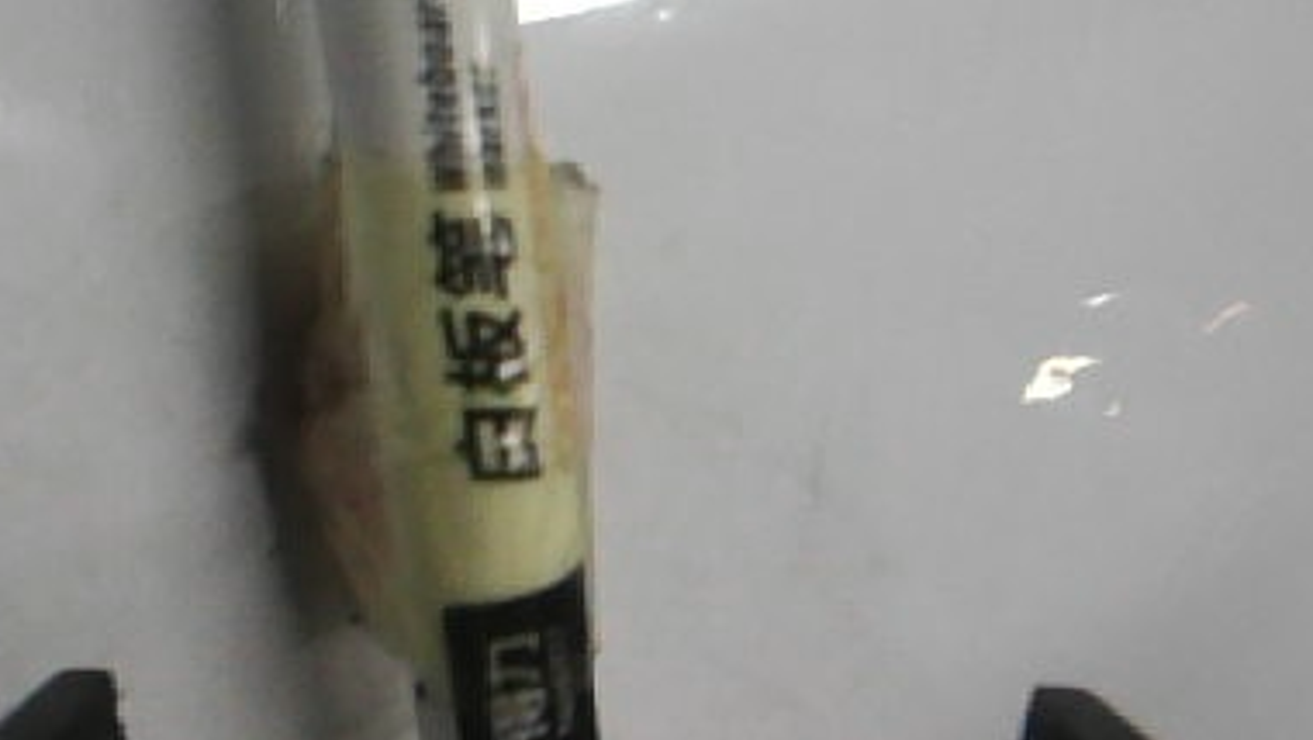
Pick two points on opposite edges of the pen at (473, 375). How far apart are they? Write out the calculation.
Physical span ≈ 1.6 cm
Edge pixels: (368, 386), (574, 365)
Apparent span = √((574 - 368)² + (386 - 365)²) = 207 px
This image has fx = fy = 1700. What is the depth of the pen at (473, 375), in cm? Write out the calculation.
Distance from the camera = focal length · physical span / apparent span = 1700 · 1.6 / 207 = 13.1 cm
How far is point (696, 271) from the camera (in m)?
0.18
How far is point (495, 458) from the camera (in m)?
0.13
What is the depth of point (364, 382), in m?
0.14
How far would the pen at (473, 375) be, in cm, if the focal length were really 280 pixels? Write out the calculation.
Distance from the camera = focal length · physical span / apparent span = 280 · 1.6 / 207 = 2.2 cm
